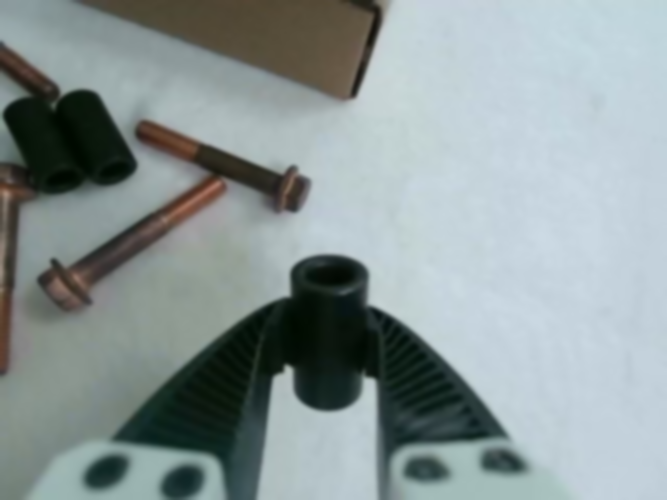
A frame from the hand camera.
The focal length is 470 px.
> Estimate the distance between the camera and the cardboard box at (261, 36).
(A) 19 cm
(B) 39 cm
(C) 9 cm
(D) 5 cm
A
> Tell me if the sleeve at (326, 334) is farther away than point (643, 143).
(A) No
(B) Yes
A
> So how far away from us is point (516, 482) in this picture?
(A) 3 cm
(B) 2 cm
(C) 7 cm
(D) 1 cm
C
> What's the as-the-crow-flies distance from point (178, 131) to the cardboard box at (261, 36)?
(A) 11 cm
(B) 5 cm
B
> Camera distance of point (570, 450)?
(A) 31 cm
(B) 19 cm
B
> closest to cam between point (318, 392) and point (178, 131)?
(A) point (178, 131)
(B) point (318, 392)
B
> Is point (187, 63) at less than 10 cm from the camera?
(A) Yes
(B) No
B
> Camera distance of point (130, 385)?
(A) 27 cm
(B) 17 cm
B
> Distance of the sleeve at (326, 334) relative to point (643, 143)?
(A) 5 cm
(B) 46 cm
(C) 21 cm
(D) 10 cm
C
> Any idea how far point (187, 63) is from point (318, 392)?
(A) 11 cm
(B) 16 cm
B
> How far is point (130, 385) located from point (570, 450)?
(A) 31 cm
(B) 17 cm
B
